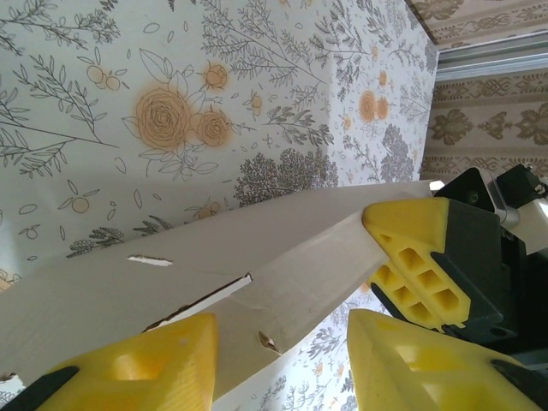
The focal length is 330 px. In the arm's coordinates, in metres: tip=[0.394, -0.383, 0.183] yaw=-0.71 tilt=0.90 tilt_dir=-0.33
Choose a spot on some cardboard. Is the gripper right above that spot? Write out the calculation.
Cardboard: at (305, 250)
Going straight down, the gripper lands at: (253, 315)
Gap right in the picture ≈ 0.036 m
Gap up in the picture ≈ 0.011 m
Picture right, in the arm's axes = (cos(yaw), sin(yaw)) = (cos(-0.71), sin(-0.71)) = (0.758, -0.652)
Picture up, in the arm's axes = (-sin(yaw), cos(yaw)) = (0.652, 0.758)
Move = gap right · picture right + gap up · picture up = 0.036 · (0.758, -0.652) + 0.011 · (0.652, 0.758) = (0.034, -0.015) m
Goal = tip + move = (0.394, -0.383) + (0.034, -0.015) = (0.428, -0.398) m
Distance to move = √(0.034² + (-0.015)²) = 0.037 m
Lined up (within 0.02 m)? 0.037 ≥ 0.02, so no
